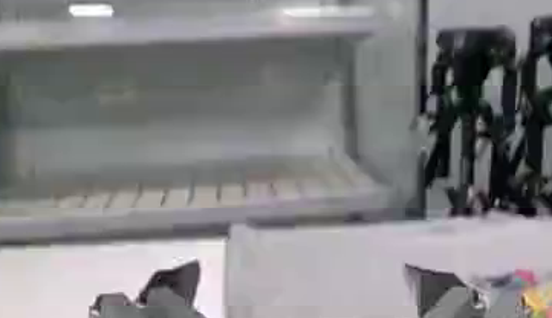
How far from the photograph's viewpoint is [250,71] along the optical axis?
4.439 feet

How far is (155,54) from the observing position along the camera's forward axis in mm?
1316

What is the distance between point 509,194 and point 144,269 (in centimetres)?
87.4

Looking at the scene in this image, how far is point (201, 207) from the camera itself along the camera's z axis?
101.6 cm

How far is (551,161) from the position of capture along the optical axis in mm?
1242

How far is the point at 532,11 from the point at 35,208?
1.603m

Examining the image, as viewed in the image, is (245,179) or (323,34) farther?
(245,179)

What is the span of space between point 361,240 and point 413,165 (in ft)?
1.345

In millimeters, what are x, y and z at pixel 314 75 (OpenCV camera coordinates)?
(104, -226, 1373)

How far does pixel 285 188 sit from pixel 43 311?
67.1cm

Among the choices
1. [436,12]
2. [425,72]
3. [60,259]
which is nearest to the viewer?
[60,259]

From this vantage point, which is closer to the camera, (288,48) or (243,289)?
(243,289)

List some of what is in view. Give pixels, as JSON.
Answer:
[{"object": "shirt", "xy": [424, 263]}]

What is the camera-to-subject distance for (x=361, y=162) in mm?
1344

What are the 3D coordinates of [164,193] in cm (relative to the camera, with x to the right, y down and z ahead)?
(-25.0, 7.7, 112.8)

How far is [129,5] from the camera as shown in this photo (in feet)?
4.365

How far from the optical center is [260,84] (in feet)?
4.472

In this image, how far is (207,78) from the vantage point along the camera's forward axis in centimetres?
134.4
